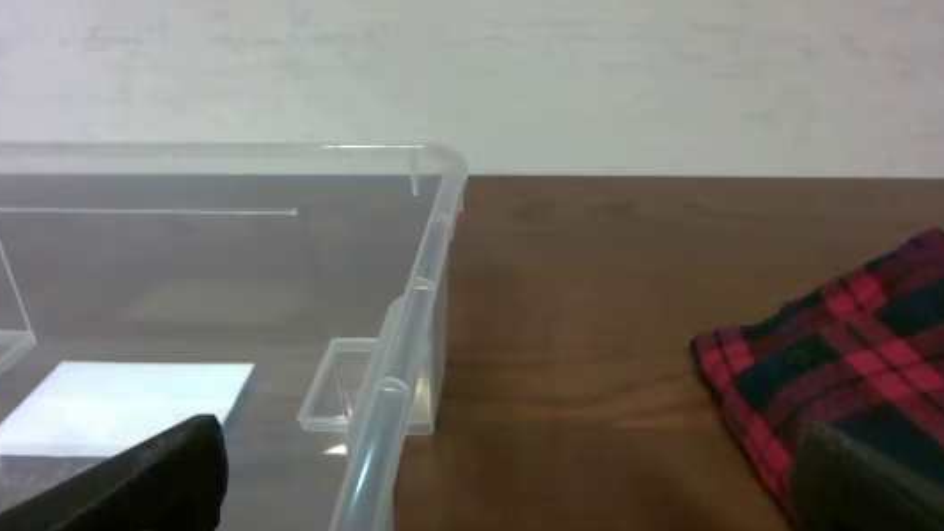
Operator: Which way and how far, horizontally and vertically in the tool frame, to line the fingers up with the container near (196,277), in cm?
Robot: It's 18.9 cm to the left and 8.4 cm down.
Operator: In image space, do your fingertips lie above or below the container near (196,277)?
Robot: In the photo, the fingertips are below the container near (196,277).
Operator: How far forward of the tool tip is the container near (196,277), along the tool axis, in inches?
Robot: Something like 9.2 in.
